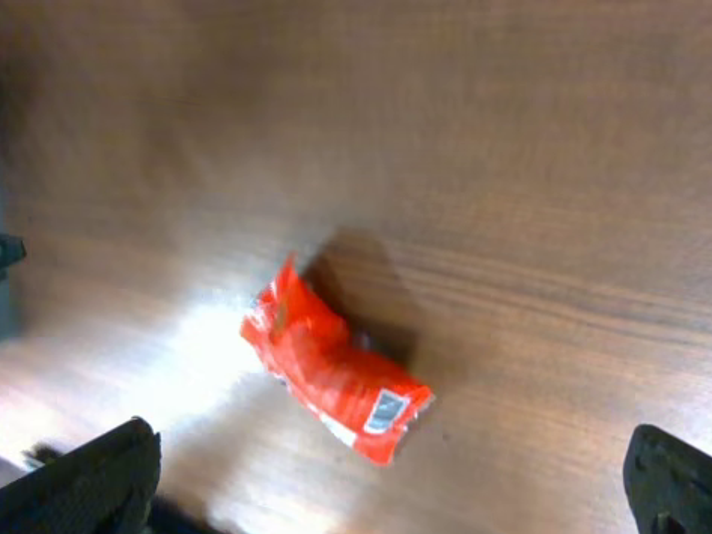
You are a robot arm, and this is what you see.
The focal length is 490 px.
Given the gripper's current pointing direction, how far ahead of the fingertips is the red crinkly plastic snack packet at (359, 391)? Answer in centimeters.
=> ~19 centimeters
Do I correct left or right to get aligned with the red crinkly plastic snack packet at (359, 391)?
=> left
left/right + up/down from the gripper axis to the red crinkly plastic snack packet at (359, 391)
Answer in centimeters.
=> 2 centimeters to the left; 14 centimeters down
